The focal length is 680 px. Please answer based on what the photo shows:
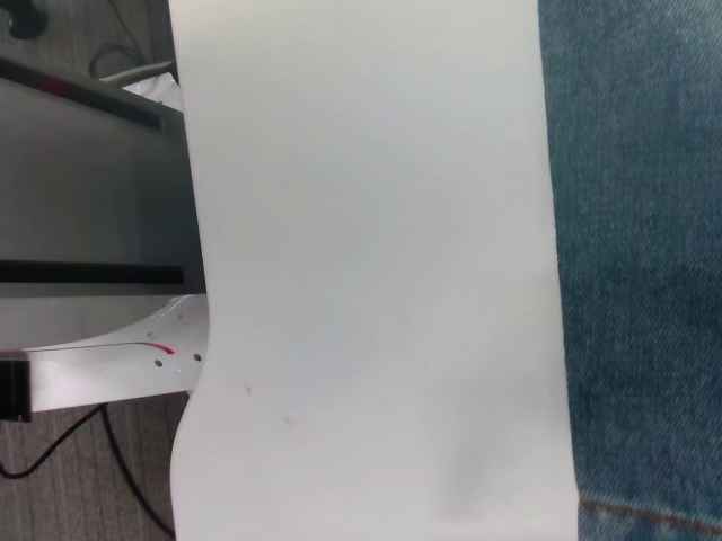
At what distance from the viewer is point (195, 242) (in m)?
0.639

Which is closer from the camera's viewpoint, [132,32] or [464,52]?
[464,52]

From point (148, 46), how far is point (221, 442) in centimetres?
97.8

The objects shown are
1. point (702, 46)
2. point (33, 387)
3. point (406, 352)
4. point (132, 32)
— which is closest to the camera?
point (702, 46)

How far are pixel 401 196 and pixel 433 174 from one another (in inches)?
0.50

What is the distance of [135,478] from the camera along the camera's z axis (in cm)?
105.8

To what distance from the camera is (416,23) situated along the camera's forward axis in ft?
0.707

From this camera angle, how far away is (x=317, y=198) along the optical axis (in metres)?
0.228

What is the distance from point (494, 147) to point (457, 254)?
3.4 cm

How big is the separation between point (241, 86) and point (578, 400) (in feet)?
0.498

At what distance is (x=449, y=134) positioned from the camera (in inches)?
8.33

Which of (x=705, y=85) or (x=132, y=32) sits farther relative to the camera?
(x=132, y=32)

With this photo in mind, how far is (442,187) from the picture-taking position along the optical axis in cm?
21.2

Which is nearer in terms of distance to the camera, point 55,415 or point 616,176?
point 616,176

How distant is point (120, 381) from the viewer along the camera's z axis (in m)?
0.808

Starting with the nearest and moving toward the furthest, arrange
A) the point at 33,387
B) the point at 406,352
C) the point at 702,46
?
the point at 702,46
the point at 406,352
the point at 33,387

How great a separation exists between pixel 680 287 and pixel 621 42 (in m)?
0.070

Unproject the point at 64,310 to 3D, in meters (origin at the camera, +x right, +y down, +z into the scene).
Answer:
(-0.238, 0.030, 0.541)

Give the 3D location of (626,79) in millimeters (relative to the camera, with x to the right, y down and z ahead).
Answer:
(71, -53, 190)

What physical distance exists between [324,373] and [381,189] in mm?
64

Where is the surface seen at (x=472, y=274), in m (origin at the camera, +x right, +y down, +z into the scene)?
(0.032, 0.000, 0.209)

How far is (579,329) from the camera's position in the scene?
197mm

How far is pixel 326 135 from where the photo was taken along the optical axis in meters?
0.227
